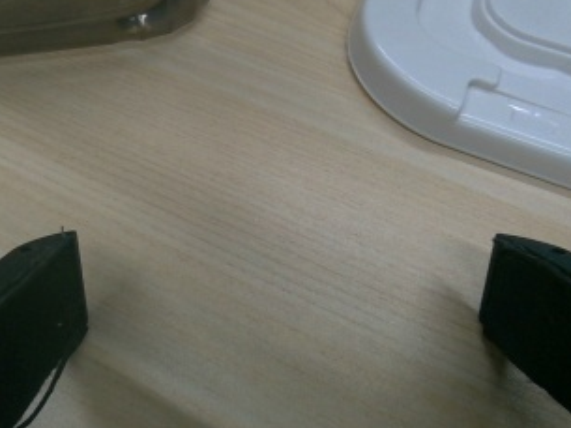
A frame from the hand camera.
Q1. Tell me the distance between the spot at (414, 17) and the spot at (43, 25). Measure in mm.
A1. About 116 mm, straight-line.

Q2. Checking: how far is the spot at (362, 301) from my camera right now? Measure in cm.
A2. 10 cm.

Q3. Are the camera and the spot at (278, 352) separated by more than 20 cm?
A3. no

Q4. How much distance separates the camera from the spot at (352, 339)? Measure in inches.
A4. The depth is 4 in.

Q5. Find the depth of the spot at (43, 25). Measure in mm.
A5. It's about 120 mm away.

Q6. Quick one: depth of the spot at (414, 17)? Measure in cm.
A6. That's 13 cm.

